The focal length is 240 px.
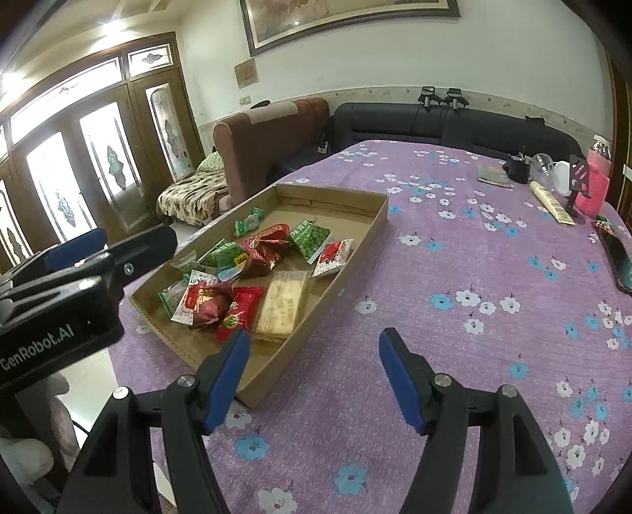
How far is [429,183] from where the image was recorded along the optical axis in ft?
1.349

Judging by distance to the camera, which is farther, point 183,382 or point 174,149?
point 174,149

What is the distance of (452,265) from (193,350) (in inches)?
11.20

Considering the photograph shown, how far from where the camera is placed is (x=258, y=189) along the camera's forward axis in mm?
1442

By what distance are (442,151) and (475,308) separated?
57.4 cm

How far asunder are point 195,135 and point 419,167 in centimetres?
329.4

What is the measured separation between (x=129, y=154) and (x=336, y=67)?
2.459m

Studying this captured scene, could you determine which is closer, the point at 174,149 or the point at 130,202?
the point at 130,202

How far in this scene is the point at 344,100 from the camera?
5.230 ft

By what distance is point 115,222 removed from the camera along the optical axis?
212.0 centimetres

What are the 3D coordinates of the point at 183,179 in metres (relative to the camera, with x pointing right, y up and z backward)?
(-1.535, 1.032, -2.411)

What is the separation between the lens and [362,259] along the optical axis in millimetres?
268

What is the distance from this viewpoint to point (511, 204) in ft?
1.052

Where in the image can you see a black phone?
(620, 257)

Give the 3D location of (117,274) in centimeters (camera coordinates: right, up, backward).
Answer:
(-7.0, -0.3, -6.5)

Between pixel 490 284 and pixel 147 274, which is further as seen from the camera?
pixel 147 274

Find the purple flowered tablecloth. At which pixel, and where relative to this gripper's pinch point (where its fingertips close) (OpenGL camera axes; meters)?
[454,257], offset (0.162, 0.048, -0.120)

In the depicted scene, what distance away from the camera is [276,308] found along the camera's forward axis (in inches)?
8.56

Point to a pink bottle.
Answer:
(599, 180)

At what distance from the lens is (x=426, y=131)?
3.952ft
